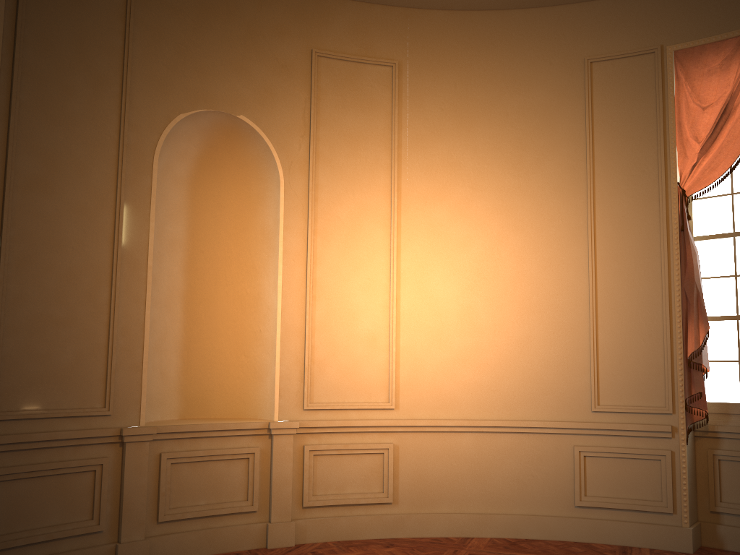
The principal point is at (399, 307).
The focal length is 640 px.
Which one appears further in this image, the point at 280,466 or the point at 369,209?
the point at 369,209

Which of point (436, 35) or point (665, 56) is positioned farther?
point (436, 35)

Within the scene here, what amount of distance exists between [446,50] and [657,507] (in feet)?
12.9

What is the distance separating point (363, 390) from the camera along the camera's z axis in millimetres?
4946

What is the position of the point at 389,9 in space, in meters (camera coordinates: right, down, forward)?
(-0.08, -2.45, 5.29)

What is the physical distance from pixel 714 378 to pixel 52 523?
15.0 feet

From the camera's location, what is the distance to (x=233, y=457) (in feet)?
14.8

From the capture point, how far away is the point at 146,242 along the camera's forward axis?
169 inches

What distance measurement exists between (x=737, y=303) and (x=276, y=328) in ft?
11.2

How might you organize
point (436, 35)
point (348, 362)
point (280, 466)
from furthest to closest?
1. point (436, 35)
2. point (348, 362)
3. point (280, 466)

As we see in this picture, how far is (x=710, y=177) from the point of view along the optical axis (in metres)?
4.72

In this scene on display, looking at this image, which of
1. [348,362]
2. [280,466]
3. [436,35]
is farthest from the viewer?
[436,35]

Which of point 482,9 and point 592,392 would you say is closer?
point 592,392

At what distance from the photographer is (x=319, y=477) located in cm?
479

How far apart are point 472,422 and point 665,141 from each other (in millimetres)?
2607

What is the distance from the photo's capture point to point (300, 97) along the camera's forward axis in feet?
16.4

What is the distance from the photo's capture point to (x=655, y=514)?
467cm

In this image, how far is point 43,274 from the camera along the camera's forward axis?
12.5 ft

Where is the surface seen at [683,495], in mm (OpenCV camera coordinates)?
(2038, 1349, 4593)

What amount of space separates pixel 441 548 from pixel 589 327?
1986 millimetres

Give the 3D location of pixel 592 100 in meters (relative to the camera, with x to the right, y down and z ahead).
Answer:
(1.54, -1.65, 5.12)

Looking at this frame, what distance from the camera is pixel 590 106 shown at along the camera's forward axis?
16.7 ft

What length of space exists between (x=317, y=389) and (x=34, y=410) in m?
1.87
